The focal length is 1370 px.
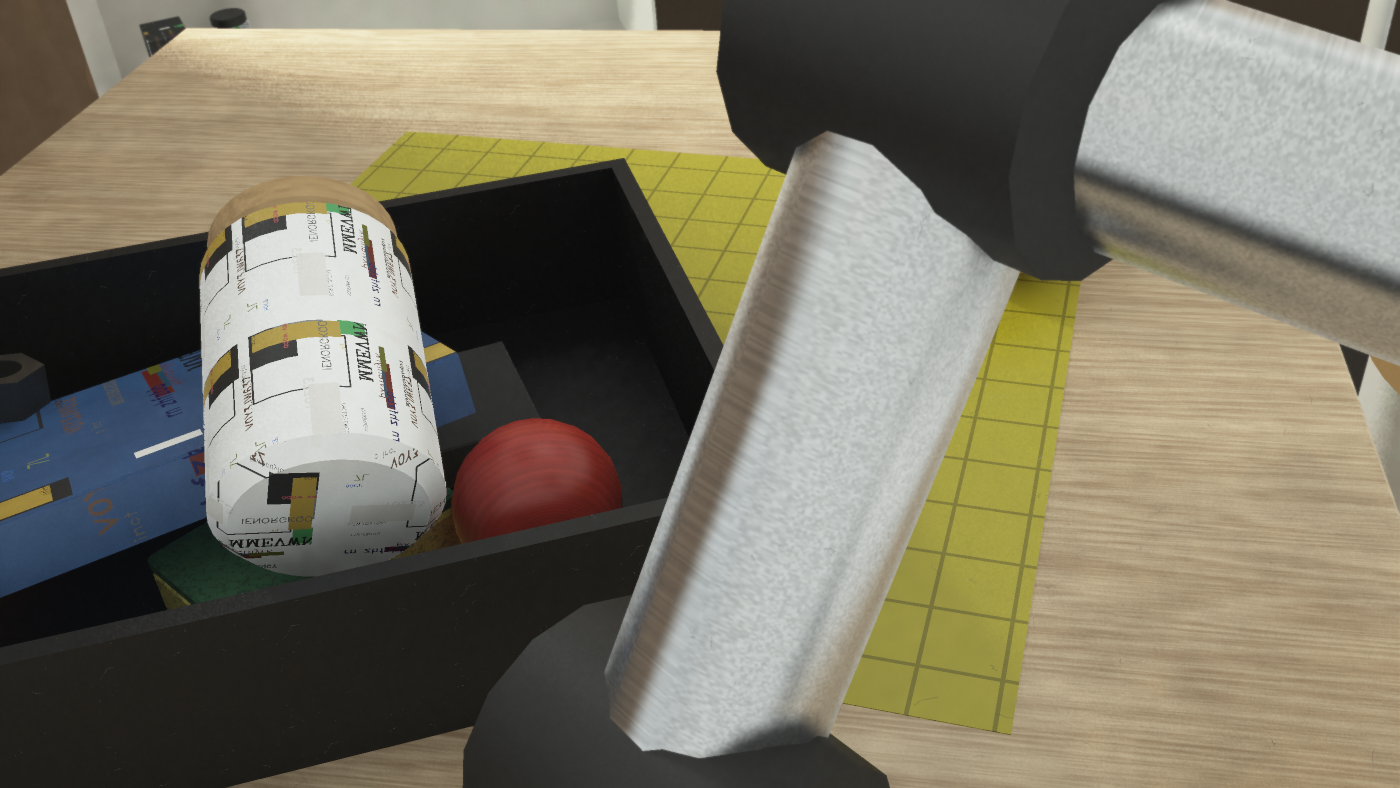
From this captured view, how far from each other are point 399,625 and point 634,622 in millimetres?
166

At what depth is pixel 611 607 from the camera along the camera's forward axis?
12.82 inches

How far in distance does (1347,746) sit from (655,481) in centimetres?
27.3

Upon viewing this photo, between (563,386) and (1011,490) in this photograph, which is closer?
(1011,490)

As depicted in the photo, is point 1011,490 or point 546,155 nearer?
point 1011,490

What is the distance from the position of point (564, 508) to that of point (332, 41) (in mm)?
652

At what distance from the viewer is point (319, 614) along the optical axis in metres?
0.427

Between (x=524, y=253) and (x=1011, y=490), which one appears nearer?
(x=1011, y=490)

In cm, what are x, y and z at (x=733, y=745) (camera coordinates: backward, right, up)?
(-28.4, 0.7, -7.3)

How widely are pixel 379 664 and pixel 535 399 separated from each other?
0.654 ft

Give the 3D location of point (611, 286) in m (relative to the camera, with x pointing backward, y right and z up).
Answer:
(-0.685, -0.044, 0.054)

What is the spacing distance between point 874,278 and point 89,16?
2225 millimetres

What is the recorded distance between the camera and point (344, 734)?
1.505 feet

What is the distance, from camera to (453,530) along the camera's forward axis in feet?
1.722

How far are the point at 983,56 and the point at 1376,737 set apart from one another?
12.59 inches

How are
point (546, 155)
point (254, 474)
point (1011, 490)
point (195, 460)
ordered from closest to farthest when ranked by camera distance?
point (254, 474)
point (195, 460)
point (1011, 490)
point (546, 155)

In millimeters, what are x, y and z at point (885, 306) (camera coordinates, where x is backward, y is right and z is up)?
(-263, 36, 17)

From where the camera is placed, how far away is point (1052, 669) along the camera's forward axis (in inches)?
18.79

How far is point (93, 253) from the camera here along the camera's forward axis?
2.005 ft

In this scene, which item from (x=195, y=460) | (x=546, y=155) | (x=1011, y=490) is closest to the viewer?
(x=195, y=460)

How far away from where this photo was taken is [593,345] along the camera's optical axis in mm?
656

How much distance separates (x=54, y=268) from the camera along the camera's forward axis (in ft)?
1.980

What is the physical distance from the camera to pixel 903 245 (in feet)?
0.852
